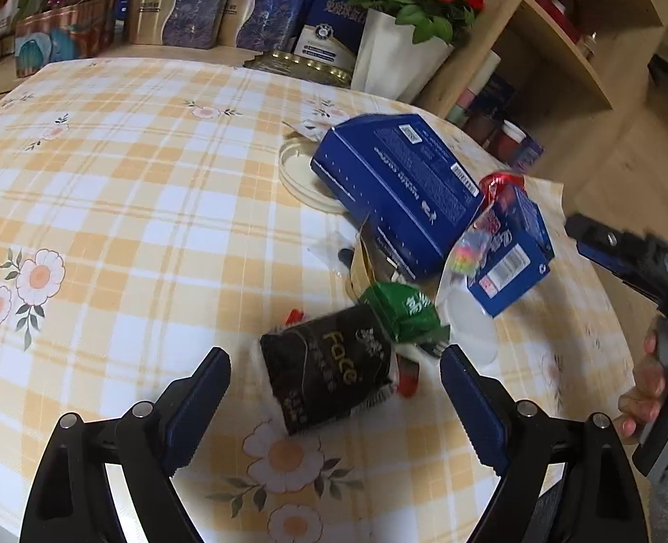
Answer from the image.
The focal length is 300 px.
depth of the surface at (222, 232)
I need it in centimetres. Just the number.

17.9

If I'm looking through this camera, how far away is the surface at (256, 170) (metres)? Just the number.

0.226

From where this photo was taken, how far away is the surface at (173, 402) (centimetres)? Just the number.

7.1

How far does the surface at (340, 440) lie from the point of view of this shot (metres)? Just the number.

0.133

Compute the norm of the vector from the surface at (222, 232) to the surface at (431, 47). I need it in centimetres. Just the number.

46.7

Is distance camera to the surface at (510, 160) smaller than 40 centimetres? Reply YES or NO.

NO

